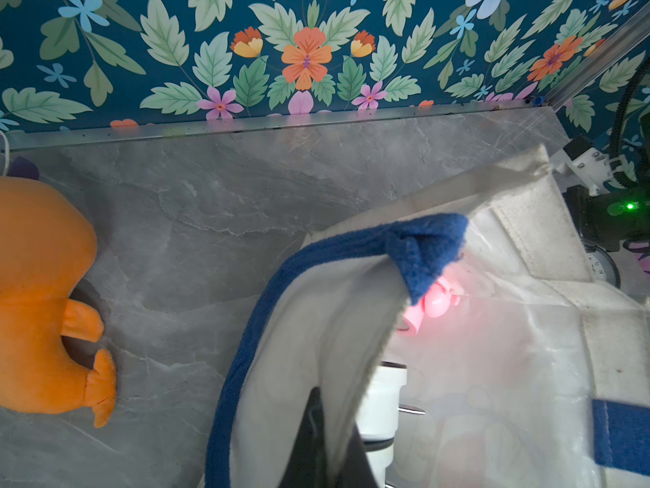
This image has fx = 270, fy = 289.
The distance from the camera to the spot at (29,37) is 28.0 cm.
Seen from the camera, the spot at (481,20) lies at a depth of 39.9 cm.
The distance between the lens and the spot at (259,273) is 34.4 cm.
Judging by eye, the spot at (308,214) is 38.5 cm from the camera.
Measured from the camera, the spot at (429,49) is 42.0 cm away.
In the real scene, the spot at (259,273) and the spot at (29,37) are separated by 31.8 cm, point to point.
From the lens, the spot at (300,240) is about 36.9 cm away.
